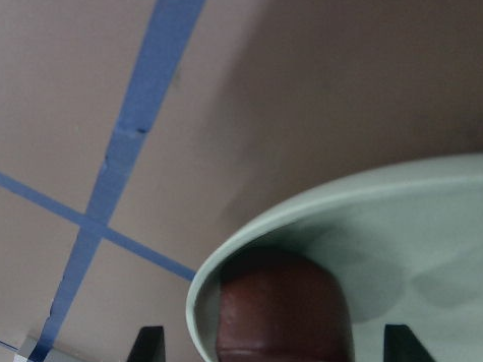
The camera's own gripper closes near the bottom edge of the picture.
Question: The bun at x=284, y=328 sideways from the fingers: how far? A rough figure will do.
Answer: 1 millimetre right

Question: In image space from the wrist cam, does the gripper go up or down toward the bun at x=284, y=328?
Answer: up

